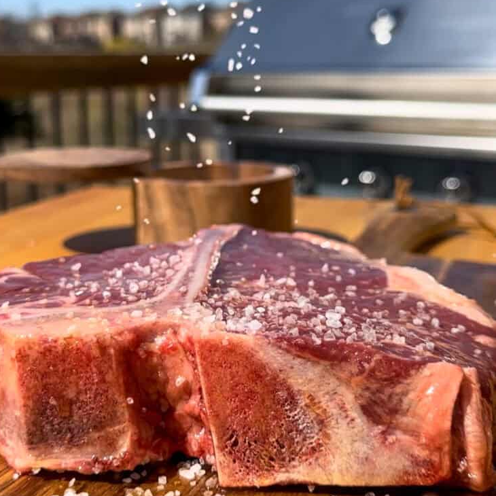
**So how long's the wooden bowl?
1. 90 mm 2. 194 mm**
1

